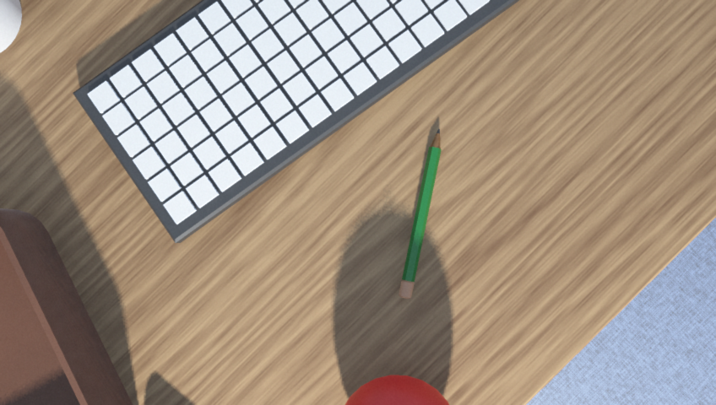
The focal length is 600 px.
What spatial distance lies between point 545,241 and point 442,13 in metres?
0.172

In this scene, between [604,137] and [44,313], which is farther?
[604,137]

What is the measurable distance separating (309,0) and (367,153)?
4.50 inches

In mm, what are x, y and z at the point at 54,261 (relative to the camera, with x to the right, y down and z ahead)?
(-212, 42, 416)

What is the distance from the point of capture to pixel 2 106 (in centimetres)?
43.5

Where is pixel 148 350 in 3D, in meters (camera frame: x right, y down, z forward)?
(-0.148, 0.104, 0.420)

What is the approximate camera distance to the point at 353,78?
0.408 meters

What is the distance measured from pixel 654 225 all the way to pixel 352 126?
220 mm

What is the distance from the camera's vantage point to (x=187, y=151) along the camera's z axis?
0.413 meters

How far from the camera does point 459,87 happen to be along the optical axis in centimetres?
42.2

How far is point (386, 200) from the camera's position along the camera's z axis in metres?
0.419

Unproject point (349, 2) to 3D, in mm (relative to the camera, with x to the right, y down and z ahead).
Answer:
(-6, -139, 414)

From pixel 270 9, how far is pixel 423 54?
0.362ft

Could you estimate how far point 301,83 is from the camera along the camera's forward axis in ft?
1.343

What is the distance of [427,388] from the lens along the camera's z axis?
14.48 inches

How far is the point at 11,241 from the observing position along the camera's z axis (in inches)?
14.97

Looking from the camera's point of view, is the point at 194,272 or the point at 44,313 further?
the point at 194,272

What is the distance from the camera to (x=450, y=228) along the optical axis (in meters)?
0.416

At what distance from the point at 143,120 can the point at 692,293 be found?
3.114 feet

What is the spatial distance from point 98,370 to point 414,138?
0.875 ft
